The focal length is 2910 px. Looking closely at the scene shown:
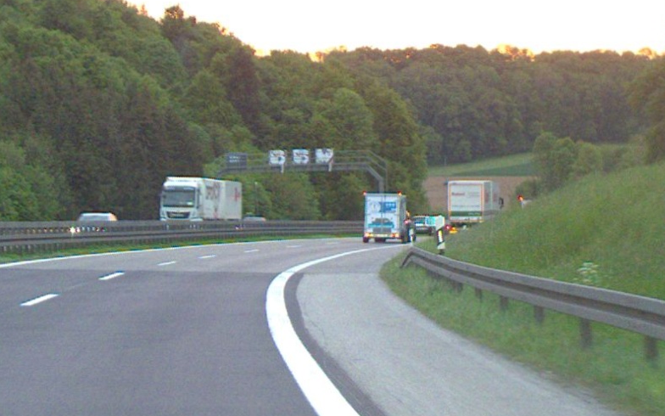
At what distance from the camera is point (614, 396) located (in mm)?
24031

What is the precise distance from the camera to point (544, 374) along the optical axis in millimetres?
26605

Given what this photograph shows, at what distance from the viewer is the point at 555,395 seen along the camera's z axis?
79.7 ft

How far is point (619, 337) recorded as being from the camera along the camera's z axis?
1122 inches

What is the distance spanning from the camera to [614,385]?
81.8 feet

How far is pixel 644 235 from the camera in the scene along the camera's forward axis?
52.0 meters

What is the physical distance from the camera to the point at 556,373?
1058 inches

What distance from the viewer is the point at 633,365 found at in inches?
1015

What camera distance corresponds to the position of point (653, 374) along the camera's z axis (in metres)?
23.8
